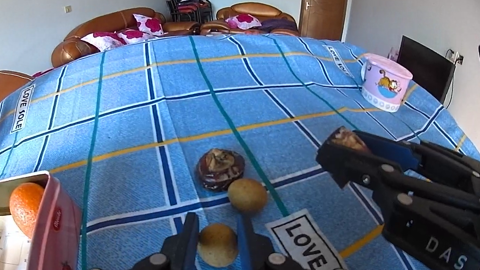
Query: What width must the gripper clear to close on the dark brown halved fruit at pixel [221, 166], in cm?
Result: Around 4 cm.
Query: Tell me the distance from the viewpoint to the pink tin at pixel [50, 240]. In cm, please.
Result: Around 9 cm.
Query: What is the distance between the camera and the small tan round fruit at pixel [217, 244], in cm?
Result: Around 11 cm.
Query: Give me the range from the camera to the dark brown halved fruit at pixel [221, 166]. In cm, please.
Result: Around 16 cm.
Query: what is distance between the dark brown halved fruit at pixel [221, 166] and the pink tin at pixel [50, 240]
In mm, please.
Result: Around 131 mm.
